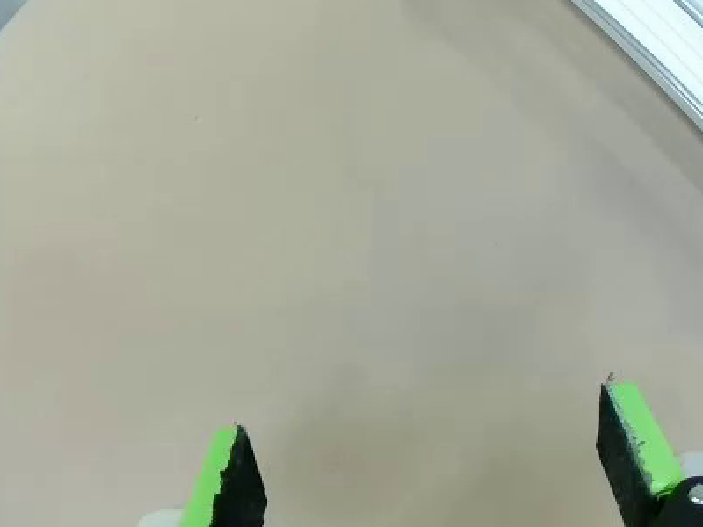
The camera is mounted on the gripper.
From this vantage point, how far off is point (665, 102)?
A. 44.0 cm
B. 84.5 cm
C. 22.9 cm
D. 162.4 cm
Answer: C.
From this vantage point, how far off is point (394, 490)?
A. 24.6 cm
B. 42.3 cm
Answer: A.
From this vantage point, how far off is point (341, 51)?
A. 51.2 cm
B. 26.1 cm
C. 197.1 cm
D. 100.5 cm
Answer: B.
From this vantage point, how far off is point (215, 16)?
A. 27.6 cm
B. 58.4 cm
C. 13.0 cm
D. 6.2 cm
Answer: A.
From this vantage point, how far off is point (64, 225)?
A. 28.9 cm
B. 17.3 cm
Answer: A.
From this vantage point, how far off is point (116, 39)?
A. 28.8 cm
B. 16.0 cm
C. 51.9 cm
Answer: A.
